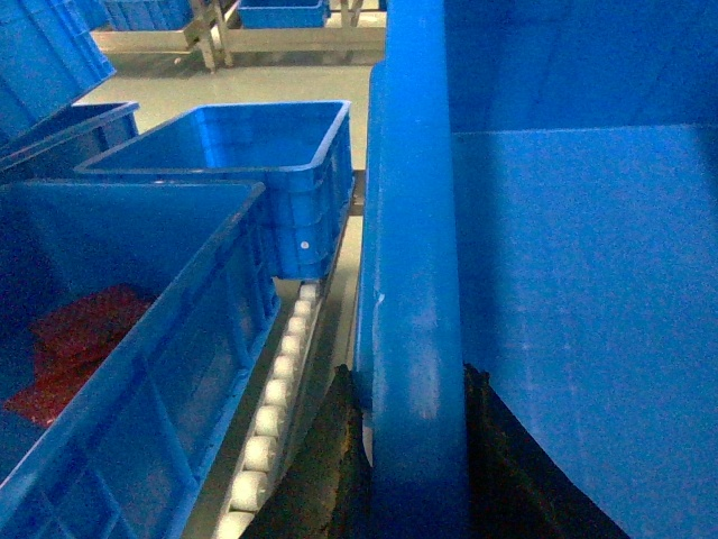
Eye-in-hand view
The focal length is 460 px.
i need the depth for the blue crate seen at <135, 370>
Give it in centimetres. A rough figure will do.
It's roughly 28 centimetres from the lens.

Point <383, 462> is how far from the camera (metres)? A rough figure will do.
The camera is 0.07 metres from point <383, 462>.

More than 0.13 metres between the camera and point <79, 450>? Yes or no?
yes

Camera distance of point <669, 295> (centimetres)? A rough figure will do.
Point <669, 295> sits about 25 centimetres away.

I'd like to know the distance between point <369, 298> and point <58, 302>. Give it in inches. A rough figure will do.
Best guess: 26 inches.

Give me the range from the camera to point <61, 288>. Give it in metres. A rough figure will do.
It's 0.61 metres away.

